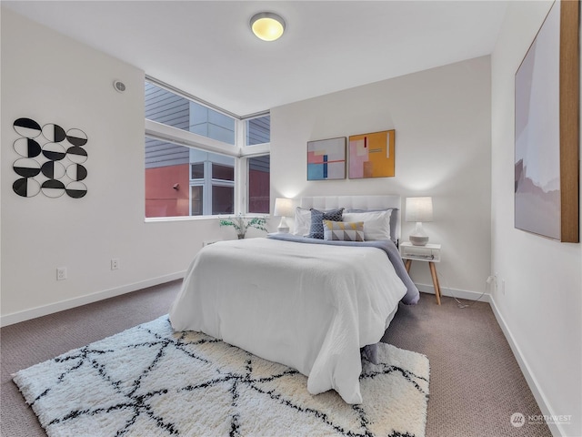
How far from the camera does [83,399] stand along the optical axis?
135 cm

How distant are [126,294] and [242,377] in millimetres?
2228

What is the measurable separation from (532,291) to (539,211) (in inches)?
20.8

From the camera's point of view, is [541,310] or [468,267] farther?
[468,267]

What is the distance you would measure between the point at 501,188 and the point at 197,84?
373 cm

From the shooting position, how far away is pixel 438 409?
1309 millimetres

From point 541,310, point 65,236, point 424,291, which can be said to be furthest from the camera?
point 424,291

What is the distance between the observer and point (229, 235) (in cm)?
454

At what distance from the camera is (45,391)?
1.40 metres

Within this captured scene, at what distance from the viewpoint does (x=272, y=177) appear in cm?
433

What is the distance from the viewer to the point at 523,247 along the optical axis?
168 cm

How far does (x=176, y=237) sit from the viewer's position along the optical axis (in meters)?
3.67

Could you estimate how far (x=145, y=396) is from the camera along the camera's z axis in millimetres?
1365

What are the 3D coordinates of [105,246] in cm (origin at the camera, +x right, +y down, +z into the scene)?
(-210, 32, 289)

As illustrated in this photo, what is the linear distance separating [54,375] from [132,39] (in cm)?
296

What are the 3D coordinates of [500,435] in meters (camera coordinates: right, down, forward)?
(0.96, 1.00, 1.17)

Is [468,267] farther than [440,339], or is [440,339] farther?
[468,267]

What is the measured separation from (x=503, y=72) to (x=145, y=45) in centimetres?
349

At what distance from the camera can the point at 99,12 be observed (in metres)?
2.24

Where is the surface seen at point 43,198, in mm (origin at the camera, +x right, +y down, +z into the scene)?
(-2351, -185, 2412)

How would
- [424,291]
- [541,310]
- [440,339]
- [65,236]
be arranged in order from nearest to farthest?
[541,310] < [440,339] < [65,236] < [424,291]

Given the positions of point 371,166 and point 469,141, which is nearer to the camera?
point 469,141

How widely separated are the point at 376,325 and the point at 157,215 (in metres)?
3.25
